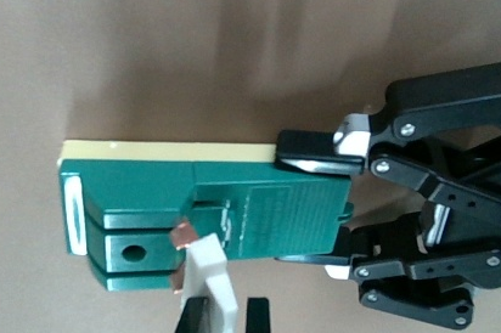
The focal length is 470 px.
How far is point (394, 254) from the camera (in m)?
0.215
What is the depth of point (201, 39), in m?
0.183
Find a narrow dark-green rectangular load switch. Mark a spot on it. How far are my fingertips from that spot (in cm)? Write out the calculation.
Where the fingertips would meet: pixel (228, 331), depth ≈ 16.4 cm
Narrow dark-green rectangular load switch: pixel (128, 191), depth ≈ 17.4 cm
Forward = object depth − fingertip depth = 17.4 − 16.4 = 1.0 cm
Right of the fingertips ≈ -3.8 cm
Down from the fingertips ≈ -4.8 cm
Distance = √(forward² + right² + down²) = √(1.0² + (-3.8)² + (-4.8)²) = 6.2 cm
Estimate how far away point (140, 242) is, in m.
0.174
